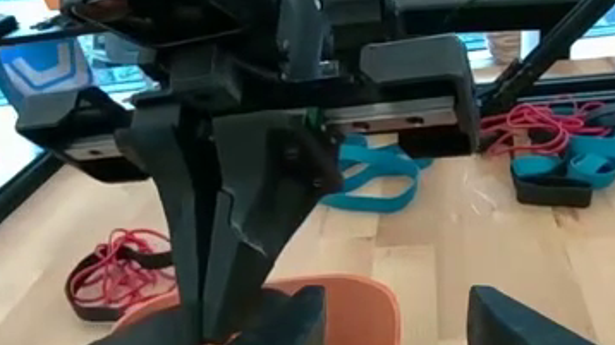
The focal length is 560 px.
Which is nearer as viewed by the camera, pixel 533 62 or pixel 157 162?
pixel 157 162

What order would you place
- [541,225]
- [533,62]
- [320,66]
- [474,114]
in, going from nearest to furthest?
1. [474,114]
2. [320,66]
3. [541,225]
4. [533,62]

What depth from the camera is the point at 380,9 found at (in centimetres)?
53.5

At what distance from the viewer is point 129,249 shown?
463 mm

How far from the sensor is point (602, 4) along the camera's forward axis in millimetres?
503

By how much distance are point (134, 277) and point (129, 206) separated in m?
0.13

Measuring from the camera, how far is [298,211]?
0.22 meters

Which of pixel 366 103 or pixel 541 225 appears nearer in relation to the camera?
pixel 366 103

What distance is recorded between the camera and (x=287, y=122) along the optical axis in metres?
0.19

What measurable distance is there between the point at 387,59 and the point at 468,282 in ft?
0.79

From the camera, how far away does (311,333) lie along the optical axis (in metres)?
0.08

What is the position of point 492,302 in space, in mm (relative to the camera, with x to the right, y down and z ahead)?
(32, 22, 92)

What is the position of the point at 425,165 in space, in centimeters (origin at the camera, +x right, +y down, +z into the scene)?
(11.3, -0.6, 52.4)

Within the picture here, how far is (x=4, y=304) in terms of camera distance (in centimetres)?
45.0

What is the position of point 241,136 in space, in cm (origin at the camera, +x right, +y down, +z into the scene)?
(-2.2, -1.2, 19.6)

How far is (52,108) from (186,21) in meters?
0.08

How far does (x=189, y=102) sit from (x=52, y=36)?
193.1 cm

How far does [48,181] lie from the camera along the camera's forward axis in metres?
0.65

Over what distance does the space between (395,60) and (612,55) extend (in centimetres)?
61.6

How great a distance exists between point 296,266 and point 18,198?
13.65 inches

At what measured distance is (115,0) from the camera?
17.2cm

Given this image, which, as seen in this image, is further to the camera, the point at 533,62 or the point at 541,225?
the point at 533,62

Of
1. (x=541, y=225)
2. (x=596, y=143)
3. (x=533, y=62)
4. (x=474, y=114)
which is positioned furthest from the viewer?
(x=533, y=62)
